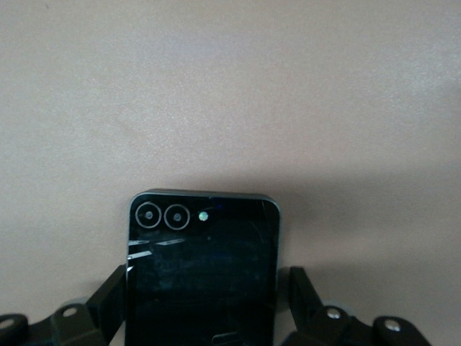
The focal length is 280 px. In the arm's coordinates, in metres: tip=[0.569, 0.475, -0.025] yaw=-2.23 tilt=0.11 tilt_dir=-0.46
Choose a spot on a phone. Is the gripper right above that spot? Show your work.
Phone: at (202, 261)
Spot straight below the gripper: (213, 275)
Error right in the picture ≈ -0.003 m
Error up in the picture ≈ 0.020 m
Picture right, in the arm's axes = (cos(yaw), sin(yaw)) = (cos(-2.23), sin(-2.23)) = (-0.612, -0.790)
Picture up, in the arm's axes = (-sin(yaw), cos(yaw)) = (0.790, -0.612)
Move = error right × picture right + error up × picture up = -0.003 × (-0.612, -0.790) + 0.020 × (0.790, -0.612) = (0.018, -0.010) m
Target = tip + move = (0.569, 0.475) + (0.018, -0.010) = (0.587, 0.465) m
Length of the move = √(0.018² + (-0.010)²) = 0.021 m
Lined up (within 0.02 m)? 0.021 ≥ 0.02, so no
